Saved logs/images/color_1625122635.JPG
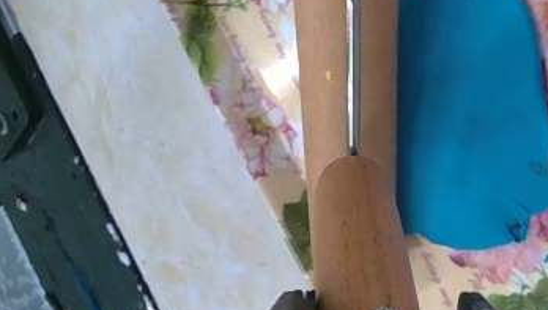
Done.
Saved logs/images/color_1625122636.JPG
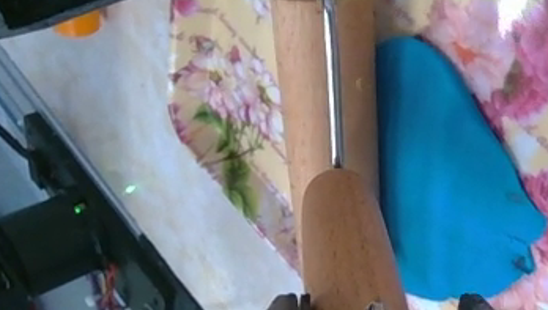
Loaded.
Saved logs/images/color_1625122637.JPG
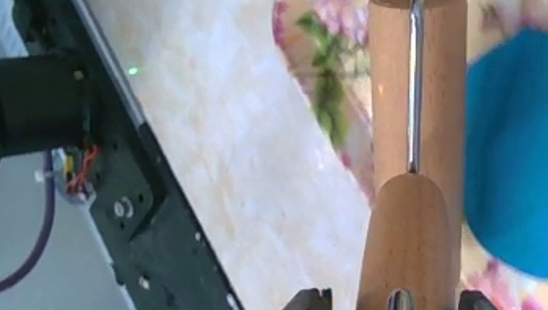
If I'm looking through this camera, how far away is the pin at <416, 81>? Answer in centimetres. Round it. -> 19
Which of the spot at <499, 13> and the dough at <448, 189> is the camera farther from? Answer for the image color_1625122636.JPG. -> dough at <448, 189>
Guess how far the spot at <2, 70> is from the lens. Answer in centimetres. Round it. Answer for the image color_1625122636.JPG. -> 62
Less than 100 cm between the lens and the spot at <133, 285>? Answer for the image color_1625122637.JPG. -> yes
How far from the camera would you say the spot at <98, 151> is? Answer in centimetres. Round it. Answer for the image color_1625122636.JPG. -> 51
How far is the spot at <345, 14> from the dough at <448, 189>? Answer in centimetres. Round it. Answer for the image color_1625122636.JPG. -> 6
